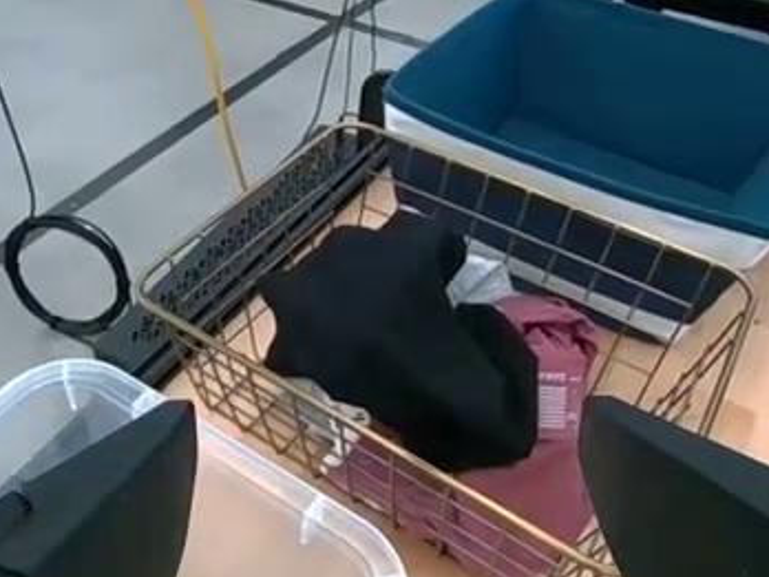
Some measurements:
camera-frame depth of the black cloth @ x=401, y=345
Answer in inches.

13.7 in or so.

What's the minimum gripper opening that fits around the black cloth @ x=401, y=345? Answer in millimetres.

Best guess: 147 mm.

